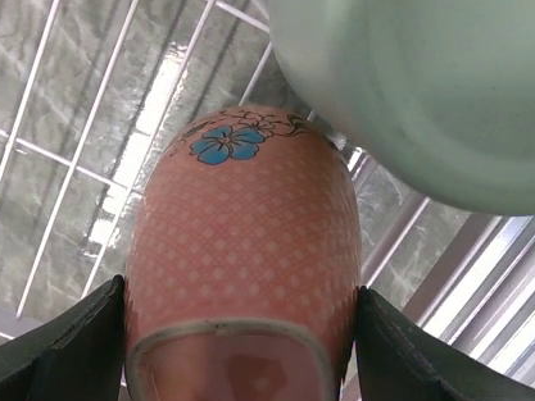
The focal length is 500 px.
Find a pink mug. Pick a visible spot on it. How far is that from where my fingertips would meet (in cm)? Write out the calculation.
Where the fingertips would meet: pixel (247, 297), depth ≈ 14.9 cm
Pink mug: pixel (245, 263), depth ≈ 11.3 cm
Ahead = object depth − fingertip depth = 11.3 − 14.9 = -3.6 cm
Right of the fingertips ≈ 0.1 cm
Down from the fingertips ≈ -1.2 cm
Straight-line distance = √(ahead² + right² + down²) = √((-3.6)² + 0.1² + (-1.2)²) = 3.8 cm
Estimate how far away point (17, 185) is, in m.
0.263
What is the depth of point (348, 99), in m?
0.072
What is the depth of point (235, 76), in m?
0.238
